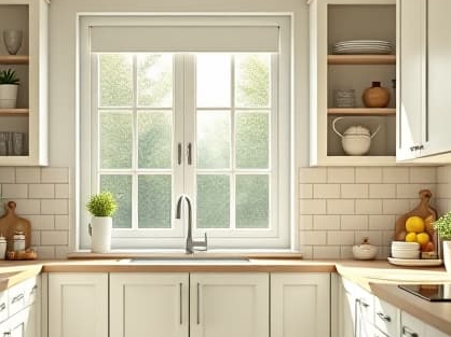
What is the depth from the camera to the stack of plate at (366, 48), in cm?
519.1
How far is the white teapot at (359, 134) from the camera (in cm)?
521.1
